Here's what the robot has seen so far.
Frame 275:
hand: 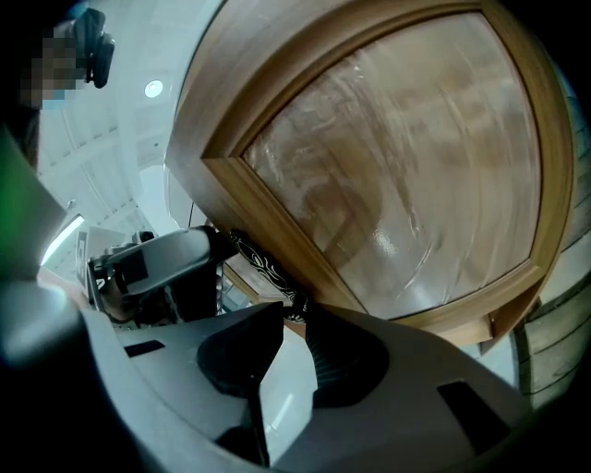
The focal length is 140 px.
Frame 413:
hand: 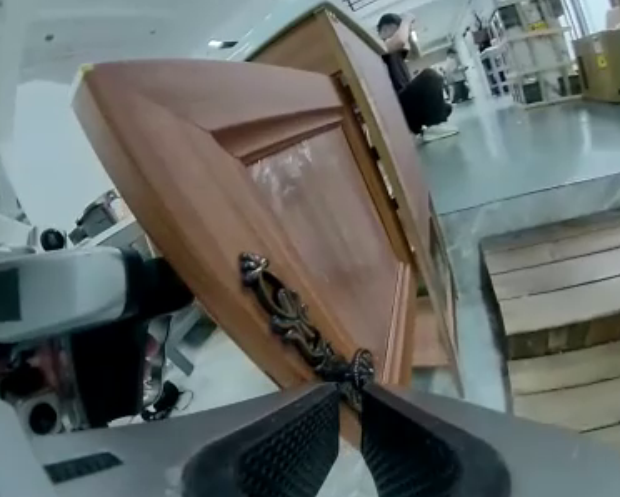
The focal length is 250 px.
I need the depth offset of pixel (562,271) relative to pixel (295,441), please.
About 302 mm.
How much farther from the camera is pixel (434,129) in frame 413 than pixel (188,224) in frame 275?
1485 mm.
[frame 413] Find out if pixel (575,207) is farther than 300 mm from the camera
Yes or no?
Yes.
